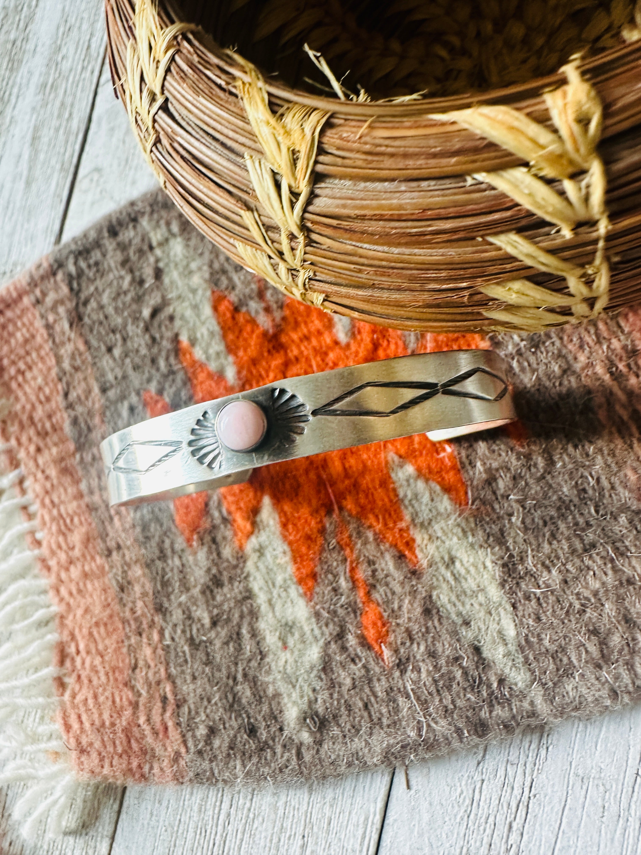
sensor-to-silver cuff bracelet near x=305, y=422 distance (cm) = 17
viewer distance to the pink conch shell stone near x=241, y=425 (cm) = 17
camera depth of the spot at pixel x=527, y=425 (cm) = 20
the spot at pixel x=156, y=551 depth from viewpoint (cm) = 22
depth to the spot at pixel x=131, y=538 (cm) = 22
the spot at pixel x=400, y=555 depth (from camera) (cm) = 21
